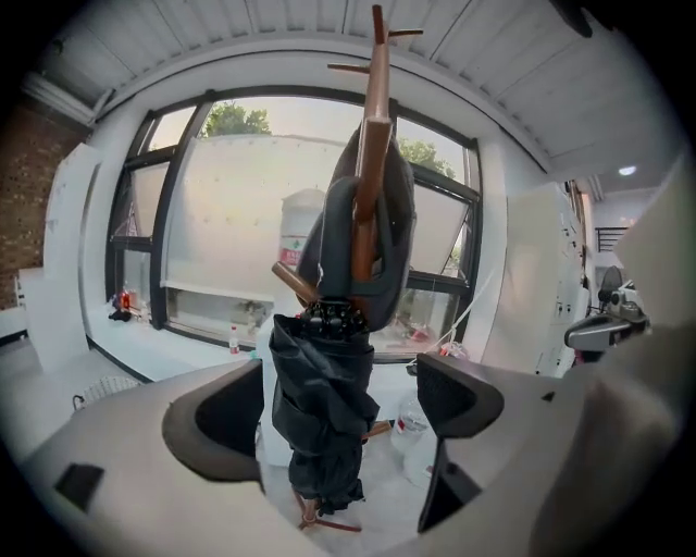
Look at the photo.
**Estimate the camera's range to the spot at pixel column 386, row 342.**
142.7 centimeters

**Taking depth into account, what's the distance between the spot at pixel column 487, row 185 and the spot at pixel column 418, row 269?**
103.9 centimeters

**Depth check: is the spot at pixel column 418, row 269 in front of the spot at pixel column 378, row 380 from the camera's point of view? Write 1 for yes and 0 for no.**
0

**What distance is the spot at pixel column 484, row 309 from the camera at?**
108.9 centimeters

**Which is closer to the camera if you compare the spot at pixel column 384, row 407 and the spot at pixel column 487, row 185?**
The spot at pixel column 384, row 407

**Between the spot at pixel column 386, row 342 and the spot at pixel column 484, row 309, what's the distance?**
88.7 centimeters

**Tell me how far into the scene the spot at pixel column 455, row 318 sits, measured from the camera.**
134.5 centimeters

